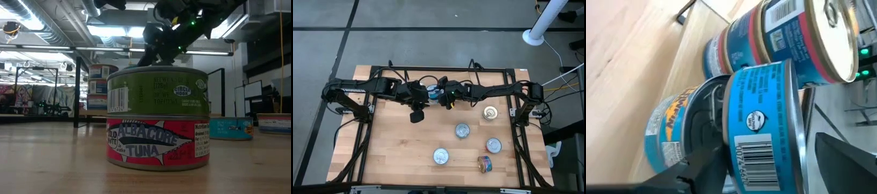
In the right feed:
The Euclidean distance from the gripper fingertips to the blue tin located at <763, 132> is 0.023 m.
